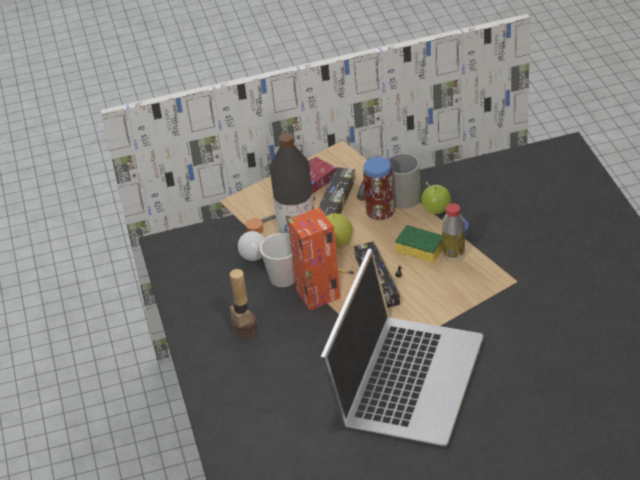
[request] The box at (x=337, y=191) is how far from the ball at (x=250, y=246) in feet?
[reply] 0.9ft
[request] From the camera, how far is the spot at (x=398, y=455) in feet?
[reply] 9.0ft
[request] Find the depth of the box at (x=337, y=191). (Unit: feet)
[reply] 10.8ft
[request] what is distance of the cylinder at (x=238, y=287) to the camera
(Unit: feet)
[reply] 9.6ft
